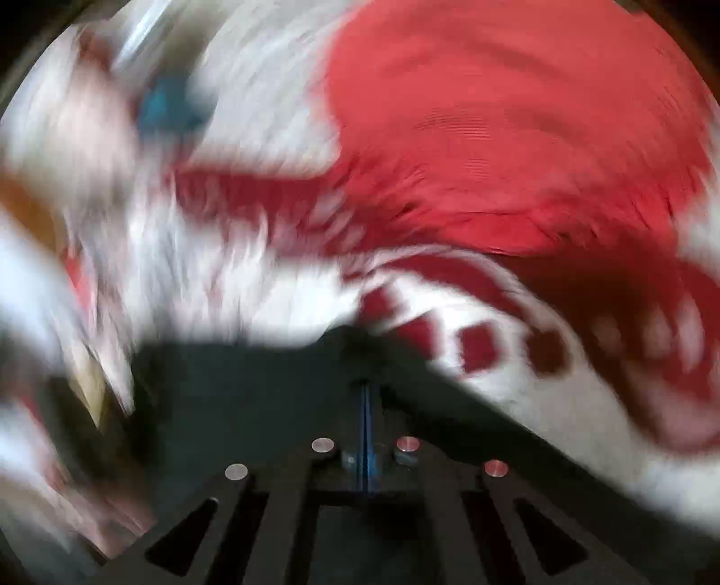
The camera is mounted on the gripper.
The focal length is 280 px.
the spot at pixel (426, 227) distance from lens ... 15.9 centimetres
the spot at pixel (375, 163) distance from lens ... 20.8 centimetres
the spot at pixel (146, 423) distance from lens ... 14.7 centimetres
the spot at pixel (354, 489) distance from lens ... 6.4 centimetres
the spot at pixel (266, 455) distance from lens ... 13.0 centimetres
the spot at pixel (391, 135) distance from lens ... 18.2 centimetres
